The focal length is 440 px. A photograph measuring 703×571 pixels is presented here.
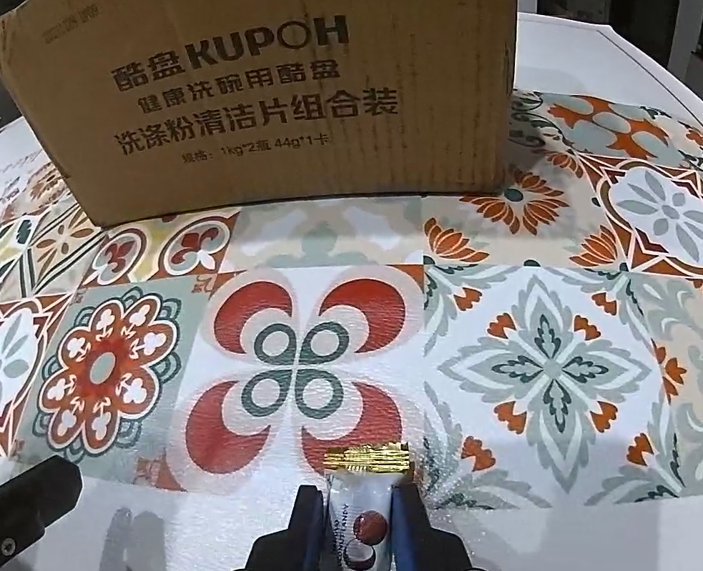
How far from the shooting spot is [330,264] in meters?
0.186

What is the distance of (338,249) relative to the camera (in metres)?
0.192

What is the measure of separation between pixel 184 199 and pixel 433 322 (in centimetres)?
14.6

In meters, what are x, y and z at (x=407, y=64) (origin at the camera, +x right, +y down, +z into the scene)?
(0.021, -0.087, 0.156)

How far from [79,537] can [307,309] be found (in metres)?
0.126

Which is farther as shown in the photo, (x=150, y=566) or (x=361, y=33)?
(x=361, y=33)

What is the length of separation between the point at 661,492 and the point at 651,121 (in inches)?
10.89

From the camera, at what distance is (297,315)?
171 millimetres

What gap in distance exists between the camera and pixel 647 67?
0.346 meters

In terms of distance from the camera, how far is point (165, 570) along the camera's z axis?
11.0 cm

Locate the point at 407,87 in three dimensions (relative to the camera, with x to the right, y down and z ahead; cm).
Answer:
(2.1, -8.1, 16.4)

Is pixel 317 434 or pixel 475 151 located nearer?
pixel 317 434

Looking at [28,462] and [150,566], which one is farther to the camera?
[28,462]

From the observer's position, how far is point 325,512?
0.110 metres

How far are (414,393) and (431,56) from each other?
0.126 meters

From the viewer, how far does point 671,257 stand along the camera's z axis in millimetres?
169

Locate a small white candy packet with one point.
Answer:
[361, 538]

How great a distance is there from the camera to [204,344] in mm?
168
